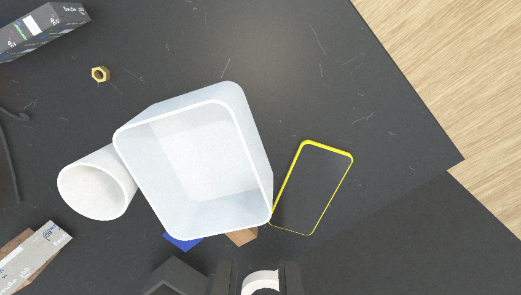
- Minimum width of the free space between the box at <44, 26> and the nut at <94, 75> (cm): 4.2
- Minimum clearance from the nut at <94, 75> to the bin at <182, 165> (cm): 5.2
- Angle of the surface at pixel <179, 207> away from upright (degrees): 0
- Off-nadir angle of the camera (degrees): 27
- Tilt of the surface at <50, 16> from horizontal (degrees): 0
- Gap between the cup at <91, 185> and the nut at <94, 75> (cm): 7.1
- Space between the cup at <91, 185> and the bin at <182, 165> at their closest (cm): 0.6
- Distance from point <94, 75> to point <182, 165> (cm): 14.5
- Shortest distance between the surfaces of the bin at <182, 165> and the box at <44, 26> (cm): 10.4
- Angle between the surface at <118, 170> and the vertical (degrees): 7
